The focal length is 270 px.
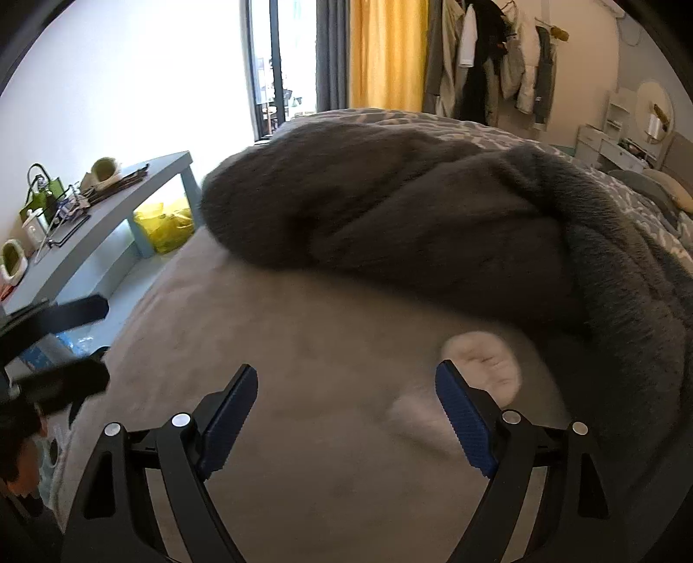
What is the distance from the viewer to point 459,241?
0.189 m

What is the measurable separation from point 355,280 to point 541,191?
0.678 feet

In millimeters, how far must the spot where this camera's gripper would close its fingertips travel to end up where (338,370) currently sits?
75

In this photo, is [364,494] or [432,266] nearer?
[364,494]

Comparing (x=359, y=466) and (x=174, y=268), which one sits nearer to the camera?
(x=359, y=466)

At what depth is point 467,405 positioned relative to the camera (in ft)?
0.263

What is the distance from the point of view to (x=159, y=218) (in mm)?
944

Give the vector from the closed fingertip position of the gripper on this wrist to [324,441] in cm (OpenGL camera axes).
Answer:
(-1.6, -6.4, -3.0)

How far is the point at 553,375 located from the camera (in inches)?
7.46

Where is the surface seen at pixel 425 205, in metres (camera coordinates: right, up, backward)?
(0.059, 0.065, -0.184)

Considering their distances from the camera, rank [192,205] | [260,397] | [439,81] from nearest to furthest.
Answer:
[260,397] → [192,205] → [439,81]

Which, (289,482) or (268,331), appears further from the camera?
(268,331)

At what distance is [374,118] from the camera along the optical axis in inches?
24.65

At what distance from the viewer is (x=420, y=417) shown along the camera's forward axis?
0.156 meters

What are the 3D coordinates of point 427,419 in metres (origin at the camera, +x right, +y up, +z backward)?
(0.053, -0.083, -0.154)

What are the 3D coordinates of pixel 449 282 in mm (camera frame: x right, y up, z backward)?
(83, 8, -204)

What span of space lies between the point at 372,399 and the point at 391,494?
0.238 feet

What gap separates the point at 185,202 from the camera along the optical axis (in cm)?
106.1

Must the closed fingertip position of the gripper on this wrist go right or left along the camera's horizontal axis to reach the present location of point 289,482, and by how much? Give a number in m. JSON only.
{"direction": "left", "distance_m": 0.037}

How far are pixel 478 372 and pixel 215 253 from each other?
0.298 m

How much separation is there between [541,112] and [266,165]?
184.4 cm

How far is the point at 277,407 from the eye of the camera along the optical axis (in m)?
0.175

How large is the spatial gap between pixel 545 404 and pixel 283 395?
22.4cm

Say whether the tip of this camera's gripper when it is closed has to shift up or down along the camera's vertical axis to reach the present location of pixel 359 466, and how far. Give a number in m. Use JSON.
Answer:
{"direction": "down", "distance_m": 0.077}

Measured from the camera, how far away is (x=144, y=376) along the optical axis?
172mm

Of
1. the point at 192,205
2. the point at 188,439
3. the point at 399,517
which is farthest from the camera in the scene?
the point at 192,205

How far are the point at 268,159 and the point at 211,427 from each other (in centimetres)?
20.1
